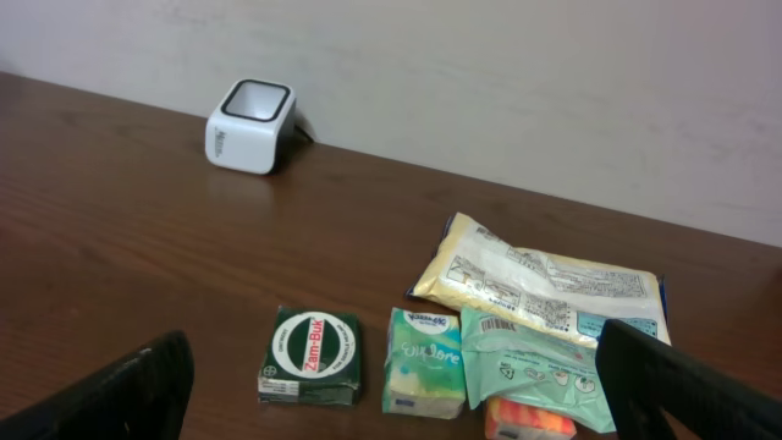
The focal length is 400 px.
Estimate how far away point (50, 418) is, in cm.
6.1
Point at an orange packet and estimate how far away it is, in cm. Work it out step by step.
Pixel: (526, 419)
Opposite edges: (485, 419), (568, 419)
Span in pixels = 568 - 485 = 83 px
Actual span ≈ 5.0 cm
Depth = focal length * actual span / span in pixels = 400 * 5.0 / 83 = 24.1 cm
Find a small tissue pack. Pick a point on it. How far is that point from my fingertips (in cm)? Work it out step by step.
Where the fingertips would meet: pixel (386, 364), depth ≈ 9.5 cm
Small tissue pack: pixel (423, 362), depth ≈ 26.2 cm
Forward = object depth - fingertip depth = 26.2 - 9.5 = 16.7 cm
Right of the fingertips ≈ 2.4 cm
Down from the fingertips ≈ 6.0 cm
Distance = sqrt(forward^2 + right^2 + down^2) = sqrt(16.7^2 + 2.4^2 + 6.0^2) = 17.9 cm
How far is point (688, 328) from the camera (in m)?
0.383
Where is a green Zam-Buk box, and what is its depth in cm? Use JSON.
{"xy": [310, 356], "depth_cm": 25.5}
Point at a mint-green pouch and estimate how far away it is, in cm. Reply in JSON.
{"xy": [545, 366], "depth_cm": 24.5}
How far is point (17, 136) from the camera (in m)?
0.487
